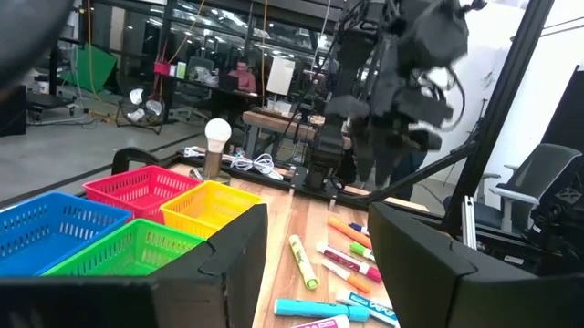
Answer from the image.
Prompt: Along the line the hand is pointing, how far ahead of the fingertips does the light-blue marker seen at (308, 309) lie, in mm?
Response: 180 mm

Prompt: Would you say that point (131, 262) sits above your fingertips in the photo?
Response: no

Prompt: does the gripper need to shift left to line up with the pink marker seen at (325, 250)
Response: no

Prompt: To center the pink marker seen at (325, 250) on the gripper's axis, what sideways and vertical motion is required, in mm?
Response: 43 mm right, then 254 mm down

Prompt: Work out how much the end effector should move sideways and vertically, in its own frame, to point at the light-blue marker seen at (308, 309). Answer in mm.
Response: 7 mm right, then 229 mm down

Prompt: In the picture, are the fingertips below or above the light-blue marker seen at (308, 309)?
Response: above

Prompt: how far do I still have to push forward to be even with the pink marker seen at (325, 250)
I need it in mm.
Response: 334 mm

